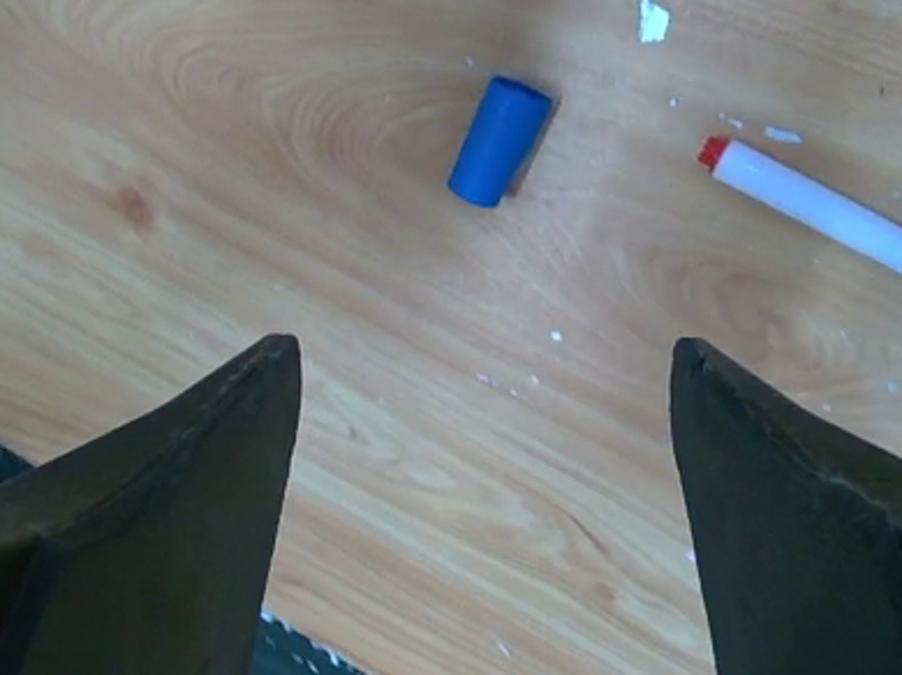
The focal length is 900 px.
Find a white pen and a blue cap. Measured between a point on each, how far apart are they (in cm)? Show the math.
White pen: pixel (736, 165), depth ≈ 20.8 cm
Blue cap: pixel (509, 119), depth ≈ 22.1 cm
Gap in the image plane ≈ 5.4 cm
Depth gap = 22.1 - 20.8 = 1.3 cm
Straight-line distance = √(gap in the image plane² + depth gap²) = √(5.4² + 1.3²) = 5.6 cm
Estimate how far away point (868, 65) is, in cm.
20.2
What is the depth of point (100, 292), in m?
0.300
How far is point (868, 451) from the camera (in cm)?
9.7
